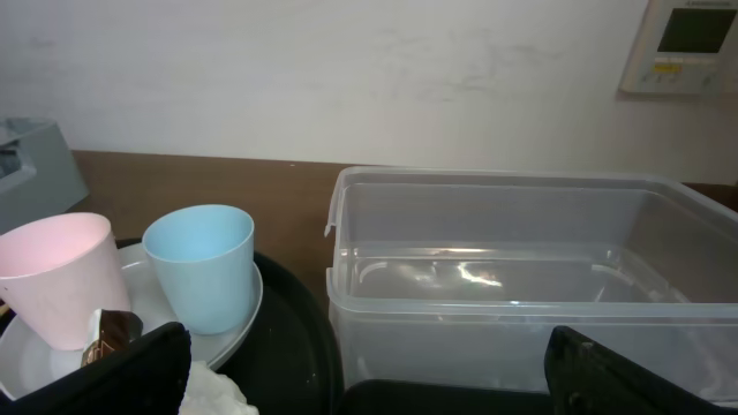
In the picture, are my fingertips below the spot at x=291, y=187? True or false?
True.
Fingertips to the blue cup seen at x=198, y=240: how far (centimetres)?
The blue cup seen at x=198, y=240 sits 24.4 cm from the gripper's fingertips.
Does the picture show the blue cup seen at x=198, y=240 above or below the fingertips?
In the picture, the blue cup seen at x=198, y=240 is above the fingertips.
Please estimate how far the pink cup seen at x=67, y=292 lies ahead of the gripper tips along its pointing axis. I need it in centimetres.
The forward distance from the fingertips along the tool axis to the pink cup seen at x=67, y=292 is 12.5 cm.
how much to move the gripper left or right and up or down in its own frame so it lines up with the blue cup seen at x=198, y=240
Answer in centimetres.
In the gripper frame, pointing the fingers straight at the blue cup seen at x=198, y=240 calls for a shift of 13.5 cm to the left and 7.8 cm down.
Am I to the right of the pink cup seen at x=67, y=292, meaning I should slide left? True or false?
True
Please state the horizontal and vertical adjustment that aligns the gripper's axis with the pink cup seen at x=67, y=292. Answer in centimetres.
Aligning the claw with the pink cup seen at x=67, y=292 in gripper coordinates takes 19.7 cm to the left and 8.1 cm down.
